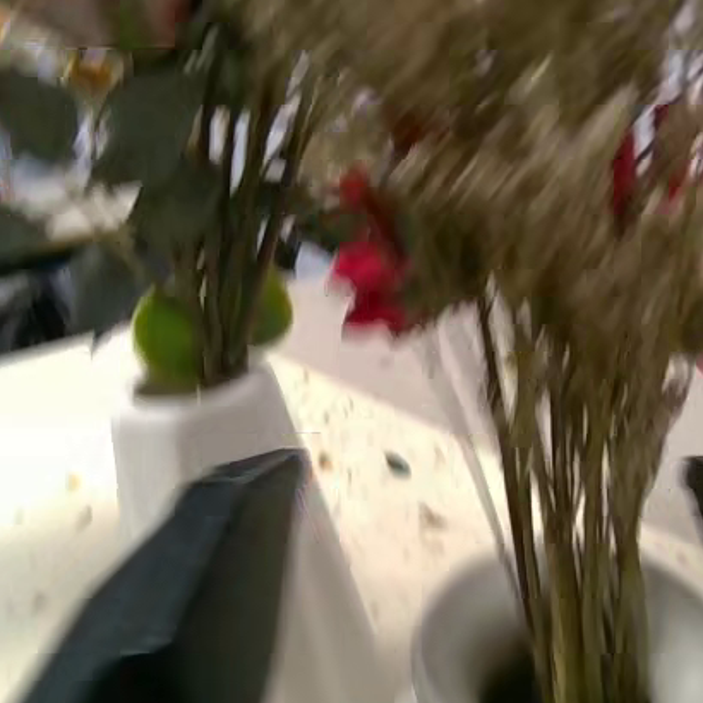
Horizontal move in the image needed to bring the green leaf seen at (x=150, y=114) to the tall vase seen at (x=330, y=681): right.
In image terms, the vertical direction the green leaf seen at (x=150, y=114) must move to reach the tall vase seen at (x=330, y=681) is down.
